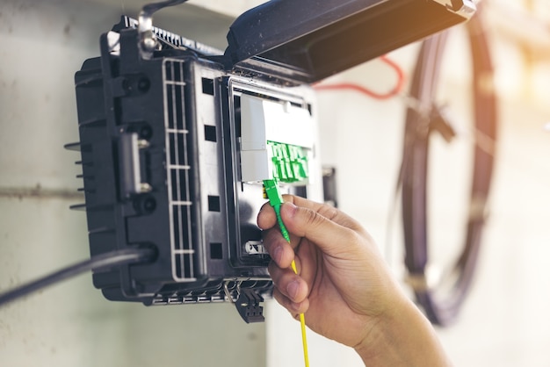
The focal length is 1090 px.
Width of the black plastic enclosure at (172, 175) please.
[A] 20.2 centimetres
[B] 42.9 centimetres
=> A
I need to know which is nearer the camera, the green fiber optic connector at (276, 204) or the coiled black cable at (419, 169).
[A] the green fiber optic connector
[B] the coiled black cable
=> A
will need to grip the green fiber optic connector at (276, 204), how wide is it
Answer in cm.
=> 0.9 centimetres
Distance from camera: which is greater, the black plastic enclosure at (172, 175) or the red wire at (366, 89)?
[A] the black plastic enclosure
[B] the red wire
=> B
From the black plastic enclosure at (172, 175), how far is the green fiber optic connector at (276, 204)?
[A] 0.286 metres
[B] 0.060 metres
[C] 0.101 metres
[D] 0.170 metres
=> C
